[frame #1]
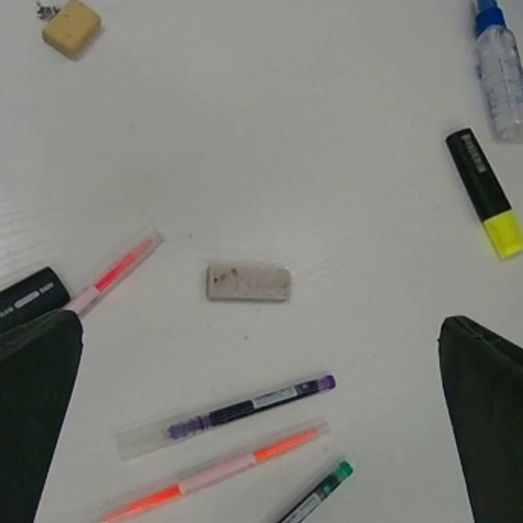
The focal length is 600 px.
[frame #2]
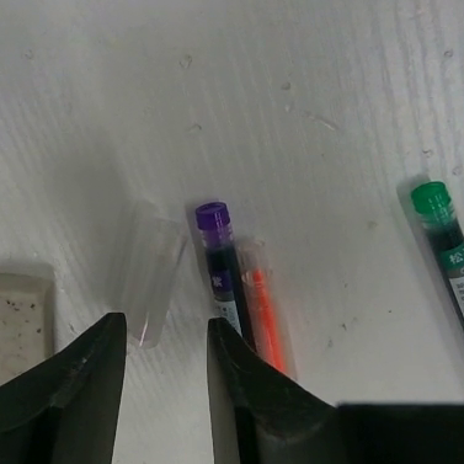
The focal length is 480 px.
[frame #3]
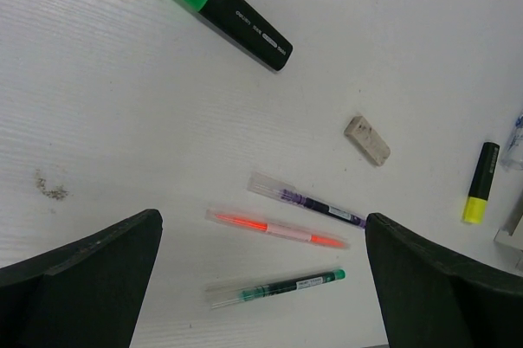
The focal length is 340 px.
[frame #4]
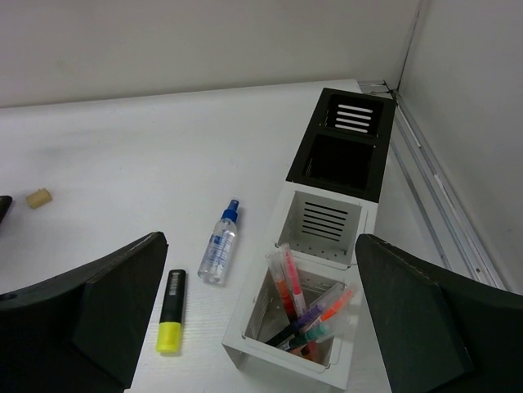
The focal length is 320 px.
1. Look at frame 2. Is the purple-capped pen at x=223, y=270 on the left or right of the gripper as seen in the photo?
Right
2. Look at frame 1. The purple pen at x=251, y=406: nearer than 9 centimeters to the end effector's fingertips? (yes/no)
No
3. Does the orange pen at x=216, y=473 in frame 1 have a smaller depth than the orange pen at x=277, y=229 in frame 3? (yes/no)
No
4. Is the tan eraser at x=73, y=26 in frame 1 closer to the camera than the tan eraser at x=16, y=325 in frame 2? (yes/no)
No
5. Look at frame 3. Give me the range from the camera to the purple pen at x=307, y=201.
30 centimeters
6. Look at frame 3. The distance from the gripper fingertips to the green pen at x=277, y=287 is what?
17 centimeters
